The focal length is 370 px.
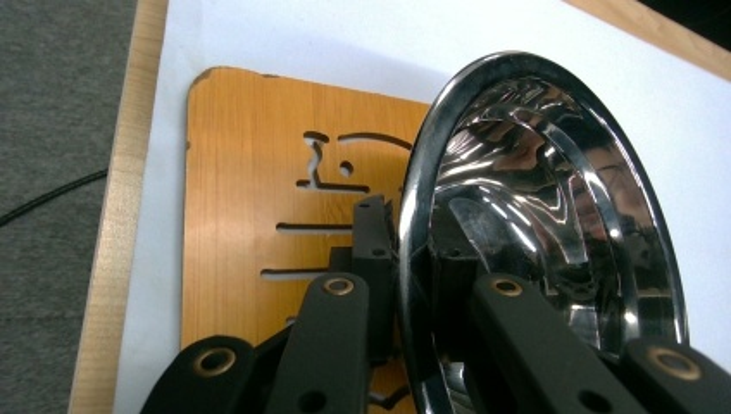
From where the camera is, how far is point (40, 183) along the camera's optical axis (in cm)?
64.5

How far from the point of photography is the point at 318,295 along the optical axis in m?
0.070

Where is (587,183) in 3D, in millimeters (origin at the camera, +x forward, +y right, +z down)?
(164, 99, -10)

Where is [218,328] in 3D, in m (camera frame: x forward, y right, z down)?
(0.106, -0.041, 0.035)

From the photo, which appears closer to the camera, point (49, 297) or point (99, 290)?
point (99, 290)

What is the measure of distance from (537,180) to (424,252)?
107 millimetres

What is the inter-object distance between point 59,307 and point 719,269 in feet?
2.745

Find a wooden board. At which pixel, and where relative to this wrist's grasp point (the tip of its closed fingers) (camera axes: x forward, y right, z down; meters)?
(250, 199), offset (0.008, -0.047, -0.009)

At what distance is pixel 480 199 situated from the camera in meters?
0.161

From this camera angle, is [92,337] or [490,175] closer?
[92,337]

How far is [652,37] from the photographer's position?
1.247 feet

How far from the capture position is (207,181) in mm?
116

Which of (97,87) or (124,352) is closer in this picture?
(124,352)

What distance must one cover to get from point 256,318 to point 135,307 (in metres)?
0.032

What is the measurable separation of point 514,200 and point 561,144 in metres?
0.032

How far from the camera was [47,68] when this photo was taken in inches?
27.38

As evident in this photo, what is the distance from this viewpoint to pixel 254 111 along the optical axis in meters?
0.129

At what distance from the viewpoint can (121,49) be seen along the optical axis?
766mm
